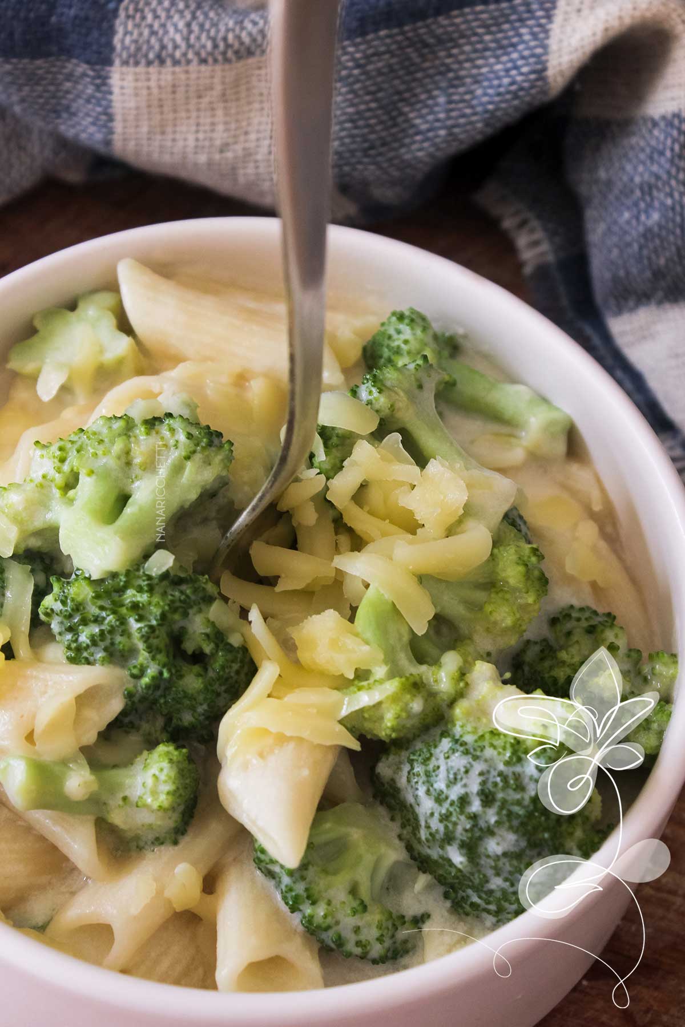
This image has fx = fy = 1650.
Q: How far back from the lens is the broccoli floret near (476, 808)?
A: about 11 in
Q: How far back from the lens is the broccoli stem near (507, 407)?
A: about 13 in
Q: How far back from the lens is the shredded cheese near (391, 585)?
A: about 11 in
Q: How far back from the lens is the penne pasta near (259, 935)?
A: about 11 in
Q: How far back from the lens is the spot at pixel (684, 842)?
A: about 13 in
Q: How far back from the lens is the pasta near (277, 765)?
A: about 11 in
